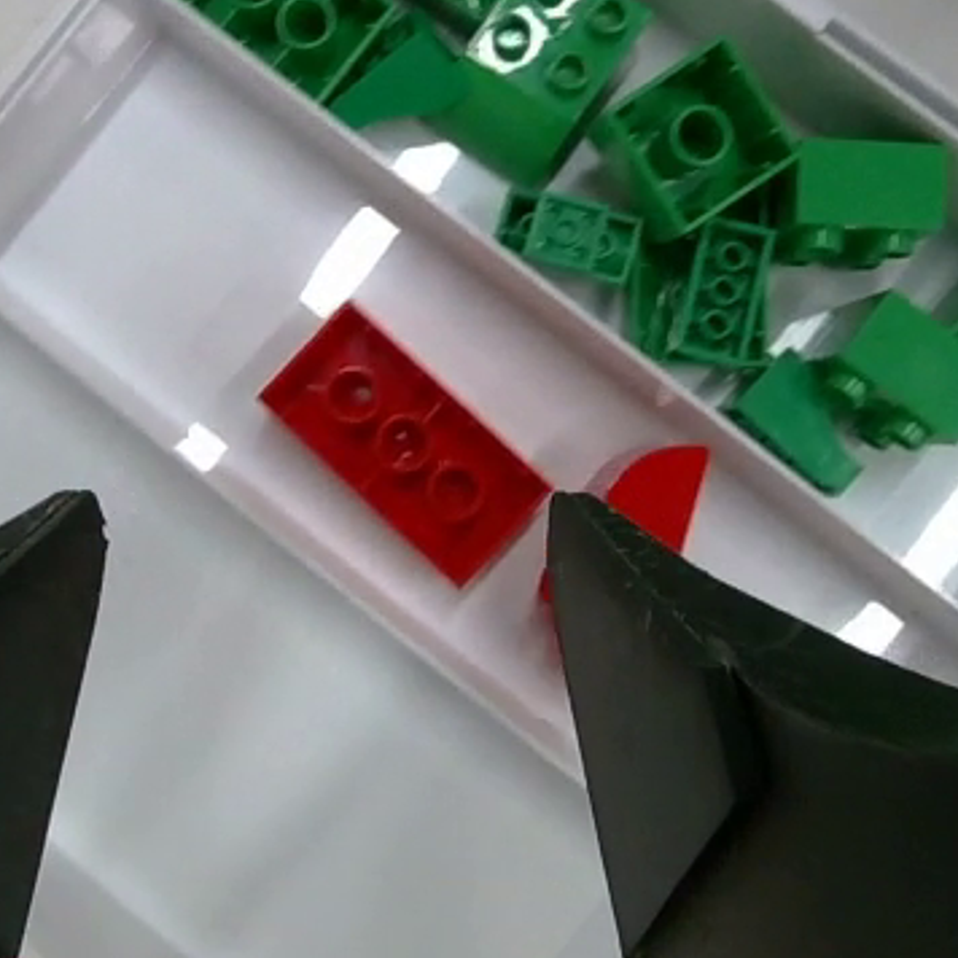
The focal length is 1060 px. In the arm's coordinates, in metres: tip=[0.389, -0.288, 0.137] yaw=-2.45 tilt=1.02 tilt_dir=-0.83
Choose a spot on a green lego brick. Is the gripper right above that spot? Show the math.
Green lego brick: pixel (692, 141)
Spot straight below the gripper: (369, 523)
Gap right in the image ≈ 0.076 m
Gap up in the image ≈ 0.084 m
Image right, in the arm's axes = (cos(yaw), sin(yaw)) = (cos(-2.45), sin(-2.45)) = (-0.770, -0.638)
Image up, in the arm's axes = (-sin(yaw), cos(yaw)) = (0.638, -0.770)
Move = gap right × image right + gap up × image up = 0.076 × (-0.770, -0.638) + 0.084 × (0.638, -0.770) = (-0.005, -0.113) m
Target = tip + move = (0.389, -0.288) + (-0.005, -0.113) = (0.384, -0.401) m
Distance to move = √((-0.005)² + (-0.113)²) = 0.113 m
Lined up (within 0.02 m)? 0.113 ≥ 0.02, so no
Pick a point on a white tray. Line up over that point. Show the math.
White tray: pixel (149, 224)
Spot straight below the gripper: (369, 523)
Gap right in the image ≈ -0.055 m
Gap up in the image ≈ 0.076 m
Image right, in the arm's axes = (cos(yaw), sin(yaw)) = (cos(-2.45), sin(-2.45)) = (-0.770, -0.638)
Image up, in the arm's axes = (-sin(yaw), cos(yaw)) = (0.638, -0.770)
Move = gap right × image right + gap up × image up = -0.055 × (-0.770, -0.638) + 0.076 × (0.638, -0.770) = (0.091, -0.023) m
Target = tip + move = (0.389, -0.288) + (0.091, -0.023) = (0.480, -0.311) m
Distance to move = √(0.091² + (-0.023)²) = 0.094 m
Lined up already (within 0.02 m)? 0.094 ≥ 0.02, so no
